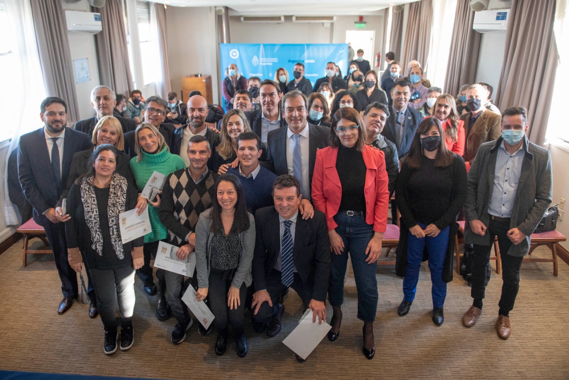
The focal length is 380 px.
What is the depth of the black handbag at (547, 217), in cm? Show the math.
Edges: (558, 204), (542, 232)
Real size ≈ 29.6 cm
Size in pixels = √((558 − 542)² + (232 − 204)²) = 32 px
Depth = focal length × real size ÷ size in pixels = 380 × 29.6 ÷ 32 = 351.5 cm
